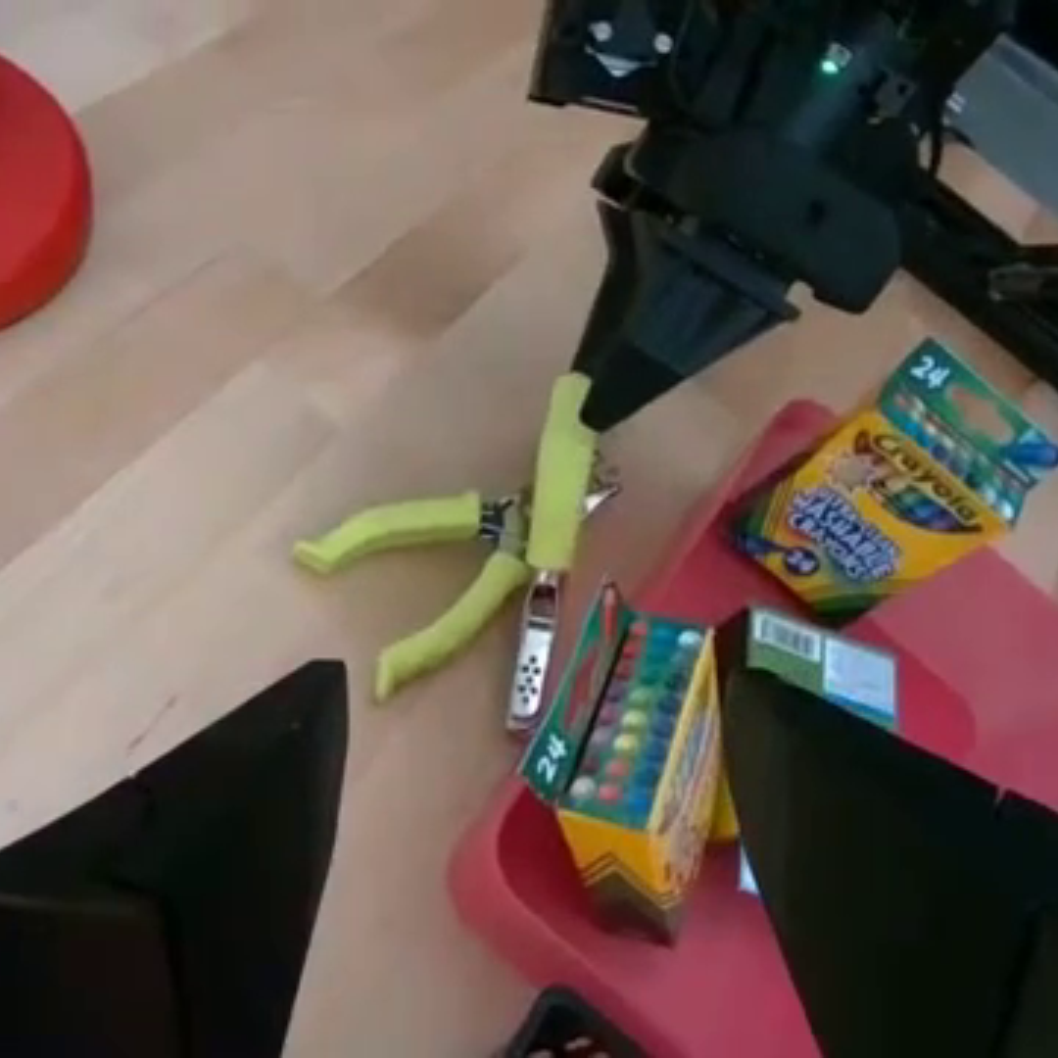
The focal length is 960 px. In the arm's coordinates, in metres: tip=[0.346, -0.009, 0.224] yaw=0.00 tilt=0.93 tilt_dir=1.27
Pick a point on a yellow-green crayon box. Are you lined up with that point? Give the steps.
Yellow-green crayon box: at (909, 489)
Where the gripper would land if lowered straight down: (204, 946)
Gap right in the picture ≈ 0.238 m
Gap up in the picture ≈ 0.166 m
Picture right, in the arm's axes = (cos(yaw), sin(yaw)) = (cos(0.00), sin(0.00)) = (1.000, 0.000)
Picture up, in the arm's axes = (-sin(yaw), cos(yaw)) = (0.000, 1.000)
Move = gap right * picture right + gap up * picture up = 0.238 * (1.000, 0.000) + 0.166 * (0.000, 1.000) = (0.238, 0.166) m
Target = tip + move = (0.346, -0.009) + (0.238, 0.166) = (0.584, 0.157) m
Length of the move = sqrt(0.238^2 + 0.166^2) = 0.290 m
Lined up (within 0.02 m)? 0.290 >= 0.02, so no
